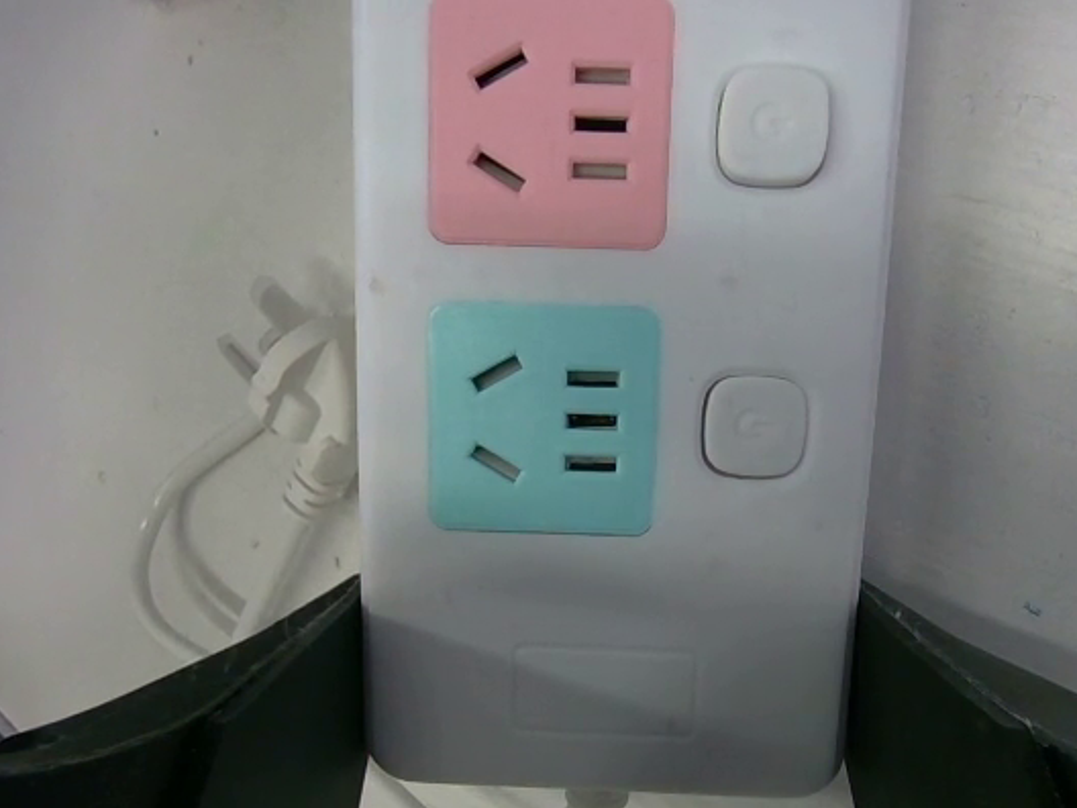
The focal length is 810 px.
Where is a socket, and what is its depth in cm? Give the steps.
Position in the image: (543, 392)
Edges: (538, 531), (545, 304)
Size in the image = √((545 − 538)² + (531 − 304)²) = 227 px
Actual size ≈ 3.3 cm
Distance from the camera = focal length × actual size / size in the image = 810 × 3.3 / 227 = 11.8 cm
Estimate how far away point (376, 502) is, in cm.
12.0
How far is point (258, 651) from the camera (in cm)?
10.4
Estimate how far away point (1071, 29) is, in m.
0.120
